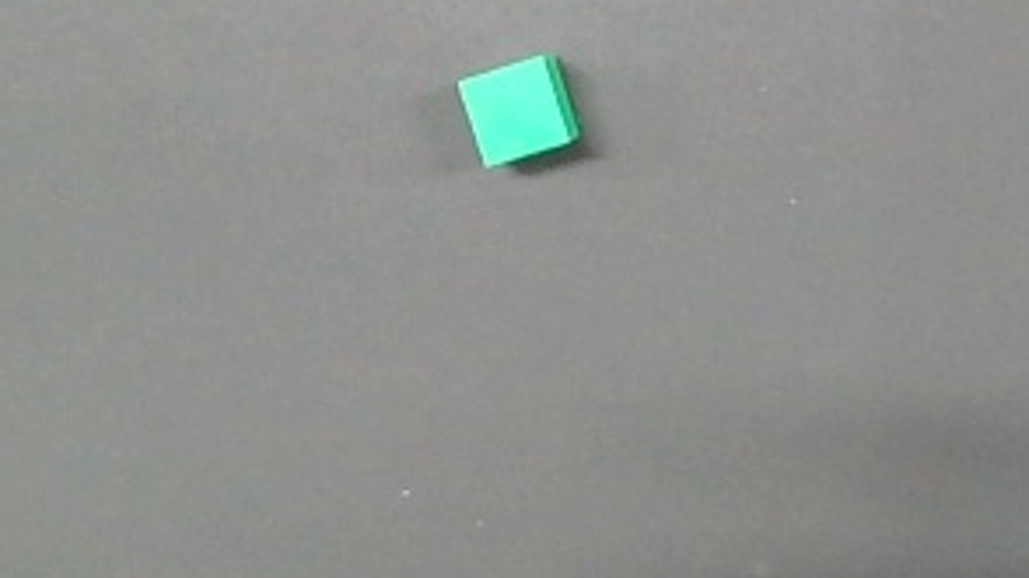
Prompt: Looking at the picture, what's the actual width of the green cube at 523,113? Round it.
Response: I'd estimate 4 cm.

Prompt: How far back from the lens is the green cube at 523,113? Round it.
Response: That's 53 cm.

